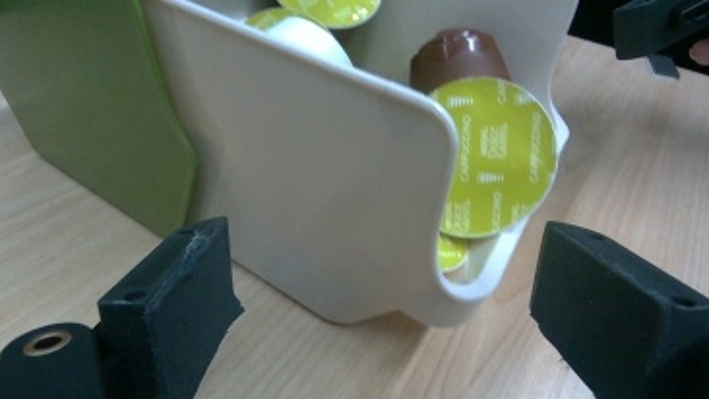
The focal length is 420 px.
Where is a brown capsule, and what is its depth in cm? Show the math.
Position in the image: (462, 53)
Opposite edges: (412, 65), (498, 50)
Apparent size = √((498 - 412)² + (65 - 50)²) = 87 px
Actual size ≈ 3.7 cm
Depth = focal length · actual size / apparent size = 420 · 3.7 / 87 = 17.9 cm
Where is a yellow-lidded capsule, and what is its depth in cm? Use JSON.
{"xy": [496, 161], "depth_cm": 14.0}
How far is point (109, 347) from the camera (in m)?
0.070
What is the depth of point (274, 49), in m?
0.101
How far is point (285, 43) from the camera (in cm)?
10.0
